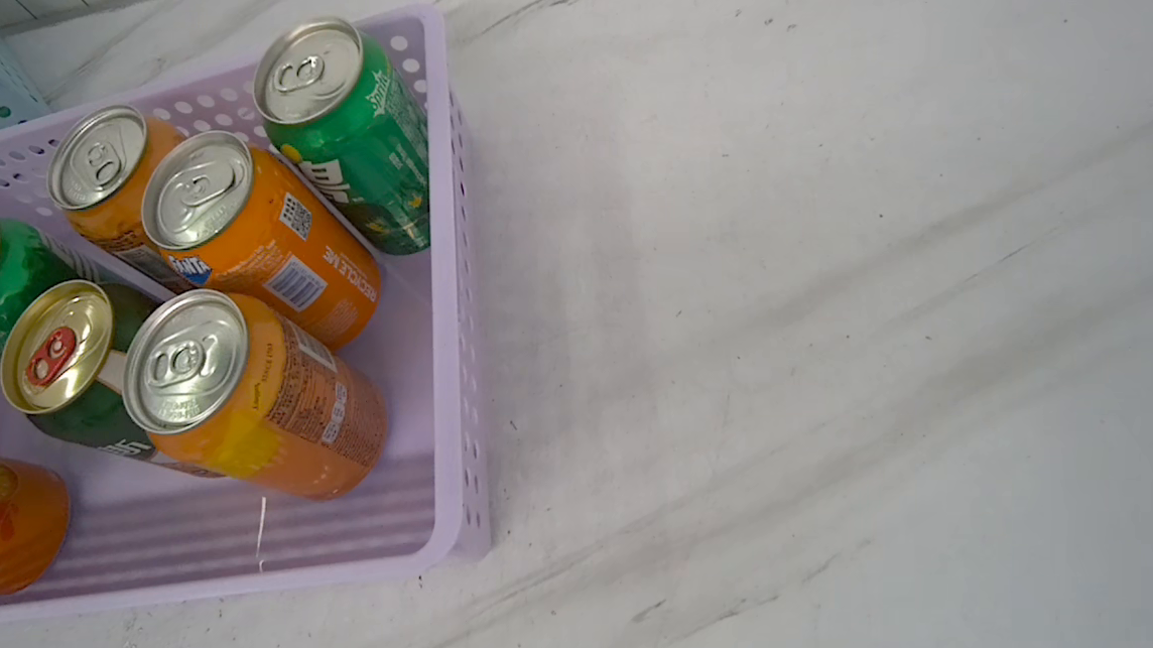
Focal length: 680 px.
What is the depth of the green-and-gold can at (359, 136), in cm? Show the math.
Physical size: about 6.0 cm
Edges: (311, 183), (407, 90)
Apparent size = sqrt((407 - 311)^2 + (183 - 90)^2) = 134 px
Depth = focal length * physical size / apparent size = 680 * 6.0 / 134 = 30.4 cm
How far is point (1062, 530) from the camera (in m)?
0.265
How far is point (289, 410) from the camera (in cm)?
27.0
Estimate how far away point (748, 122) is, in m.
0.366
